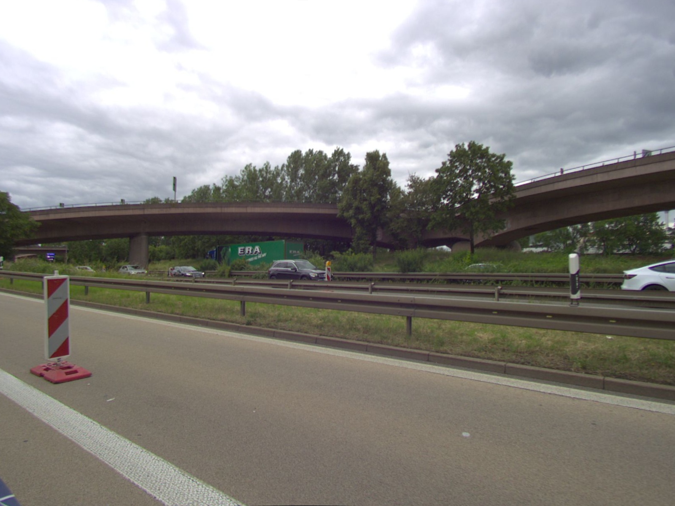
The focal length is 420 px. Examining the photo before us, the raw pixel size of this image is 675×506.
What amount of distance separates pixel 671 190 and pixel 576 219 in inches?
363

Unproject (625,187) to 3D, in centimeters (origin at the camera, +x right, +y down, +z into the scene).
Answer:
(2299, -514, 3566)

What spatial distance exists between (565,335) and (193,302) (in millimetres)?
8988

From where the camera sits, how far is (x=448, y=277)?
71.1ft

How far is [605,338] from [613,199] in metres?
36.3

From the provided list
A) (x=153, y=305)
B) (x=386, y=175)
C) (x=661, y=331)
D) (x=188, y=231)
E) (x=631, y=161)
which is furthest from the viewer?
(x=188, y=231)

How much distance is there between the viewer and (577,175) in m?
36.9

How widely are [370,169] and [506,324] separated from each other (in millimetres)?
45682

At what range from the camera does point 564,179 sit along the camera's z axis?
38.2m

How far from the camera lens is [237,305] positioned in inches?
432

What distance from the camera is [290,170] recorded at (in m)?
77.6

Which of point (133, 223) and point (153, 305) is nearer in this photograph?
point (153, 305)

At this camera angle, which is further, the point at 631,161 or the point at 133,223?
the point at 133,223

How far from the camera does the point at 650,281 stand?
1317 centimetres

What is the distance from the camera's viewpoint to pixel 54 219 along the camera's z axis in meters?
48.3

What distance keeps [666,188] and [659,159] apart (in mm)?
3185

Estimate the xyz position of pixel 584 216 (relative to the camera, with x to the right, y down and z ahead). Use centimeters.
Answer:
(2210, -325, 3972)

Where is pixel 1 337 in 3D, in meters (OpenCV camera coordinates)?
(-6.61, 1.62, 7.81)

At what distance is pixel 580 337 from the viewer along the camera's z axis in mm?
6525

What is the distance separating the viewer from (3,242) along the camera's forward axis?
35.9 m

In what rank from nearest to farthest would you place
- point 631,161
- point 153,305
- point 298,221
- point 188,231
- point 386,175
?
point 153,305, point 631,161, point 386,175, point 188,231, point 298,221

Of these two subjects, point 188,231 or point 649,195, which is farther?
point 188,231

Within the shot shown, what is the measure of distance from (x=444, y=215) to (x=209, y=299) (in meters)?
36.0
